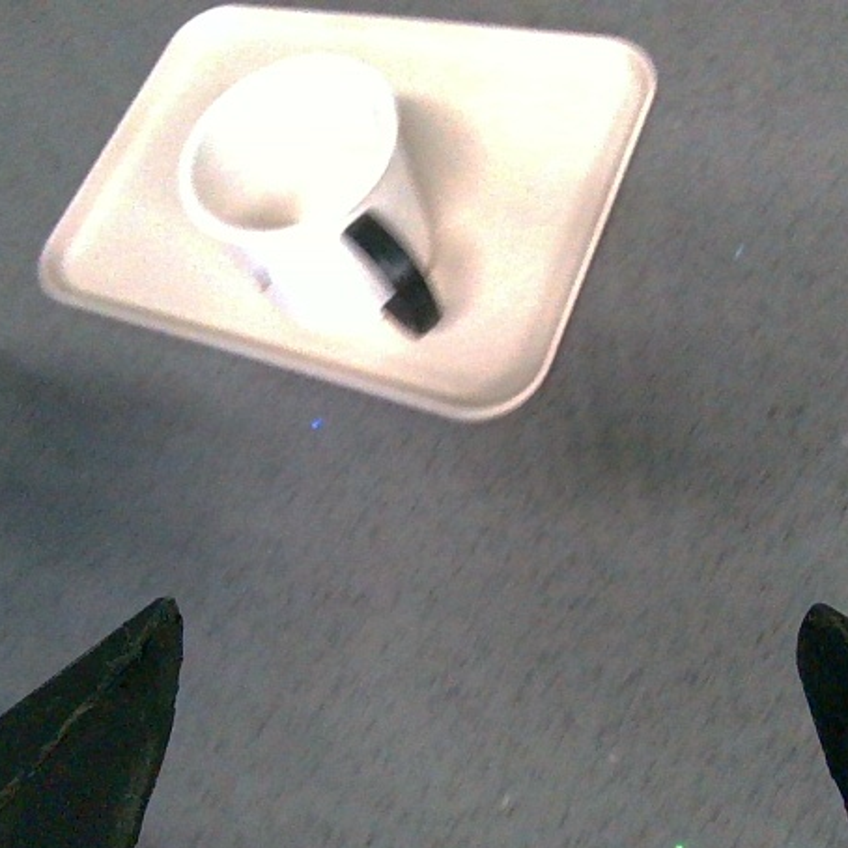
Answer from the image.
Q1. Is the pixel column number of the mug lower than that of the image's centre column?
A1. Yes

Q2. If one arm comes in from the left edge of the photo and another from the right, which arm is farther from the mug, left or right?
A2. Right

